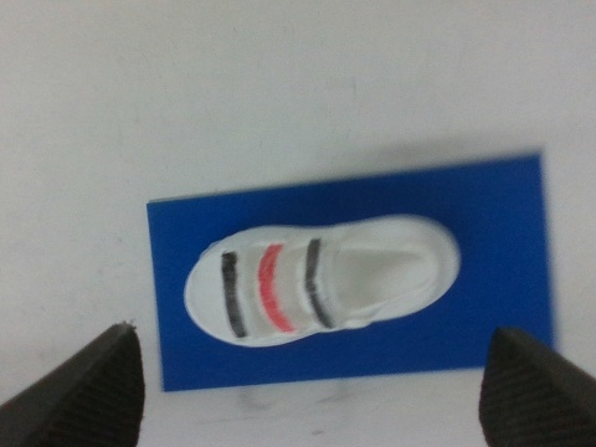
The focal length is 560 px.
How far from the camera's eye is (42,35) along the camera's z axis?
0.997 ft

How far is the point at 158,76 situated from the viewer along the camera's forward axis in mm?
301

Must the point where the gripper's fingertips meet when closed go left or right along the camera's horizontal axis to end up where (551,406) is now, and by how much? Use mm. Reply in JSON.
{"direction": "right", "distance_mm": 40}

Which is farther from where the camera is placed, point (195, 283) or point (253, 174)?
point (253, 174)

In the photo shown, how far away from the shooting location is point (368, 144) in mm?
295

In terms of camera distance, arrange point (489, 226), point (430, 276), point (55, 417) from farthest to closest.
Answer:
point (489, 226)
point (430, 276)
point (55, 417)

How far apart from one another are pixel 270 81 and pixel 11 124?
14.4 centimetres

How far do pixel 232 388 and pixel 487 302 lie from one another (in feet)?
0.441

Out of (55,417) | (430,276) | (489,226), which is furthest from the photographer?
(489,226)

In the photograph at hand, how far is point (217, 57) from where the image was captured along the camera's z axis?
11.82 inches

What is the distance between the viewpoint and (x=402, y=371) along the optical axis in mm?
283

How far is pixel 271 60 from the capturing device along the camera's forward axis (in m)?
0.299

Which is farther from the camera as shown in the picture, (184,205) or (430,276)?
(184,205)

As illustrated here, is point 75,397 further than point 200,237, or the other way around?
point 200,237

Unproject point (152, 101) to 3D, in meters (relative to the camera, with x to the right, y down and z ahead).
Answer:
(-0.079, -0.066, 0.300)

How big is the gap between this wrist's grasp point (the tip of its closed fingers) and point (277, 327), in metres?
0.132

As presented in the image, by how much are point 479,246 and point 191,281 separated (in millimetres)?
143

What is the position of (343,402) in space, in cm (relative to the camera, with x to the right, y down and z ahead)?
(2.3, 9.0, 28.5)

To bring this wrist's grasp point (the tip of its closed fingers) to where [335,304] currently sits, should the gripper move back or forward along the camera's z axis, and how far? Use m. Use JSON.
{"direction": "forward", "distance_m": 0.122}

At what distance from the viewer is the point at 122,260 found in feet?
0.966

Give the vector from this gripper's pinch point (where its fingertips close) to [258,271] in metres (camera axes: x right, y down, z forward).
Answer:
(-0.019, -0.011, 0.133)

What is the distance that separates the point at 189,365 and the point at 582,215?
0.687 feet

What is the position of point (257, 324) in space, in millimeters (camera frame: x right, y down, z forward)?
(-18, 46, 253)

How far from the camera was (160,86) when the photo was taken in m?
0.300

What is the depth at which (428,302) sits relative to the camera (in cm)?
26.3

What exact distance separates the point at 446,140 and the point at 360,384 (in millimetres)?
131
